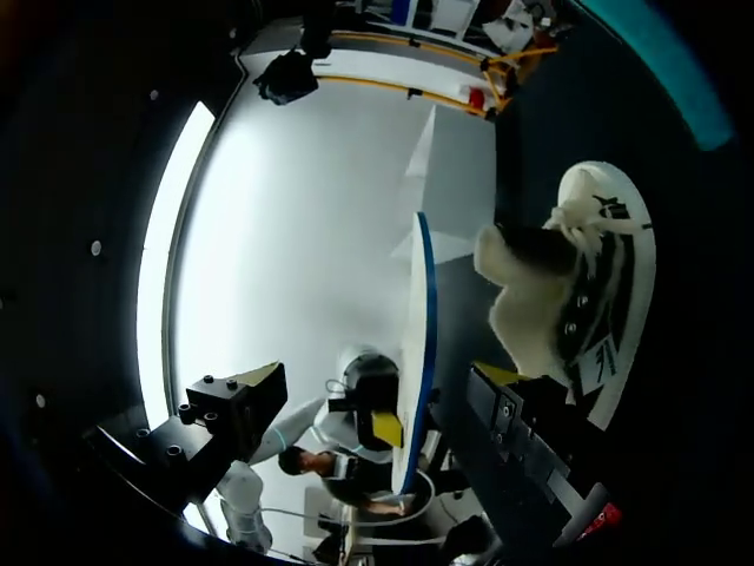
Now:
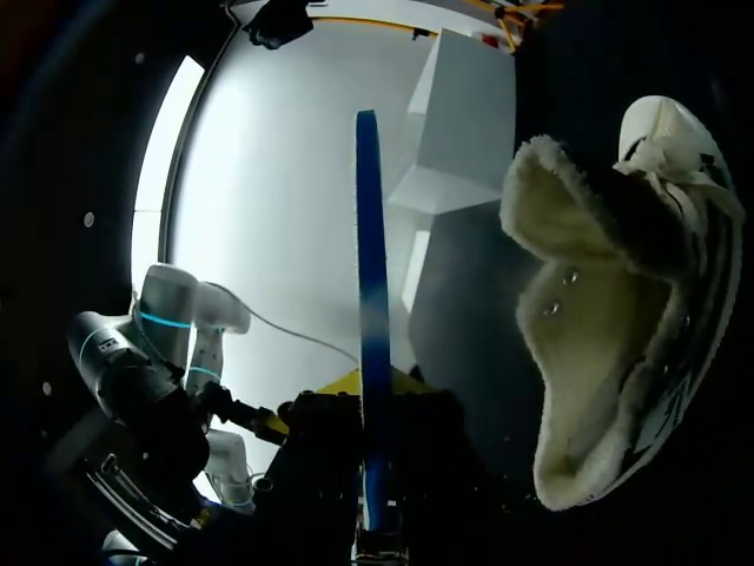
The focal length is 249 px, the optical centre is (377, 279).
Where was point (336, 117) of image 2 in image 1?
[338, 174]
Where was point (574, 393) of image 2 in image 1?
[536, 367]
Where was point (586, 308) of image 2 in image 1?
[532, 310]
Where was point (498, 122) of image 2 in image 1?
[482, 186]
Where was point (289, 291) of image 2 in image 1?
[293, 340]
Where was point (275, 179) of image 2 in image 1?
[281, 232]
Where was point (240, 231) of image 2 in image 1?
[247, 280]
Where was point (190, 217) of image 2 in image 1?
[197, 262]
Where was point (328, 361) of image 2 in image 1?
hidden
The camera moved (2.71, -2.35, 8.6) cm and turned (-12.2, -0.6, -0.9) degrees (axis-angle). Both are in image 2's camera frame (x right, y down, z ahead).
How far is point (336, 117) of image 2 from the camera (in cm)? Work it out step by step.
In image 1: (338, 174)
Lens distortion: too large to triangulate
Estimated depth ≈ 138.3 cm
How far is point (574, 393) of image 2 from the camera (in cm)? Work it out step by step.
In image 1: (536, 367)
Lens distortion: too large to triangulate
Estimated depth ≈ 9.4 cm
